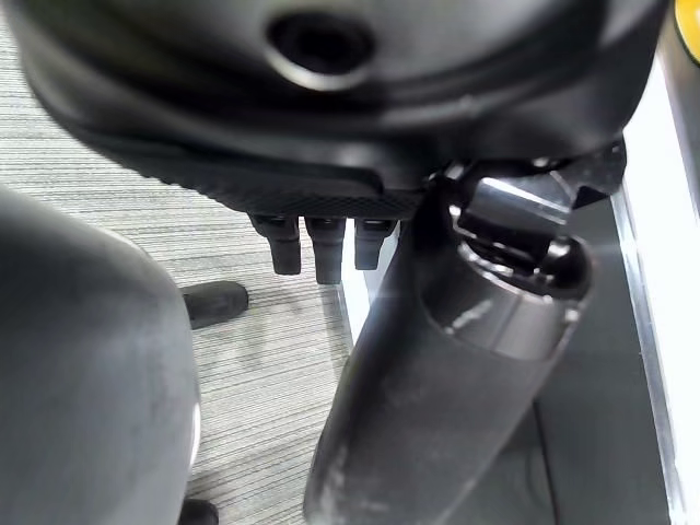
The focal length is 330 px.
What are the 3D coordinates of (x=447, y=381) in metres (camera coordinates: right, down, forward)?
(0.016, 0.021, 0.066)

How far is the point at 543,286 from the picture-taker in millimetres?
59

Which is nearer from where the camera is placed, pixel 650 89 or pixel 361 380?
pixel 361 380

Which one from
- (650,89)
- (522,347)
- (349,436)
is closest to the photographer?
(522,347)

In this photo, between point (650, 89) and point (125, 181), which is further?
point (125, 181)

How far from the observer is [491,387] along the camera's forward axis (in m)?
0.07

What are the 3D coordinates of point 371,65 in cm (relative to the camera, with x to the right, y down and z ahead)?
(0.1, -3.0, 4.7)

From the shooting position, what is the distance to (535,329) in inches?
2.31

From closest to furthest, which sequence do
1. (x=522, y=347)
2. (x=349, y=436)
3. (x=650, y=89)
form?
(x=522, y=347) → (x=349, y=436) → (x=650, y=89)

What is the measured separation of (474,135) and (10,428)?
0.18m

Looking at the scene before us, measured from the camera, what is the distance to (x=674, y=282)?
21.2 centimetres

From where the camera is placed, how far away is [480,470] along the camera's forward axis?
2.94 inches

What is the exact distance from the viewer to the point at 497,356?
0.06 meters

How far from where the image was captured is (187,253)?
0.56 metres

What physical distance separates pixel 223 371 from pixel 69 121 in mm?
581

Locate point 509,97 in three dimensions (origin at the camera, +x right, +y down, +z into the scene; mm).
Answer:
(21, -26, 49)

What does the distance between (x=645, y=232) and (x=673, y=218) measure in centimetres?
2.1

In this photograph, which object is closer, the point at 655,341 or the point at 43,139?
the point at 655,341

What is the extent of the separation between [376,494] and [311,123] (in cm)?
8.4

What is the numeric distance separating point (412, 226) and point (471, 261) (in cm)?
1.7

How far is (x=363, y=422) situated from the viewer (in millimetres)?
76

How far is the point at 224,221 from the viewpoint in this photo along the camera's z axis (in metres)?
0.58

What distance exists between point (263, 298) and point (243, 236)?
0.380 ft
